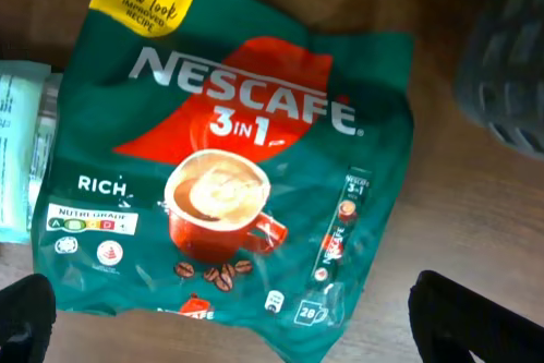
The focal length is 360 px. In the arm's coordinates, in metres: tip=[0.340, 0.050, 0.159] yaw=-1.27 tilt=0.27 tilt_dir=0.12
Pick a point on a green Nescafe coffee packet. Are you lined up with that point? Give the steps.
Green Nescafe coffee packet: pixel (230, 155)
Where the gripper would land: (228, 192)
Gap right in the image ≈ 0.000 m
Gap up in the image ≈ 0.021 m
Image right, in the arm's axes = (cos(yaw), sin(yaw)) = (cos(-1.27), sin(-1.27)) = (0.296, -0.955)
Image up, in the arm's axes = (-sin(yaw), cos(yaw)) = (0.955, 0.296)
Move = gap right × image right + gap up × image up = 0.000 × (0.296, -0.955) + 0.021 × (0.955, 0.296) = (0.020, 0.006) m
Target = tip + move = (0.340, 0.050) + (0.020, 0.006) = (0.360, 0.056) m
Length of the move = √(0.020² + 0.006²) = 0.021 m
Lined up (within 0.02 m)? 0.021 ≥ 0.02, so no
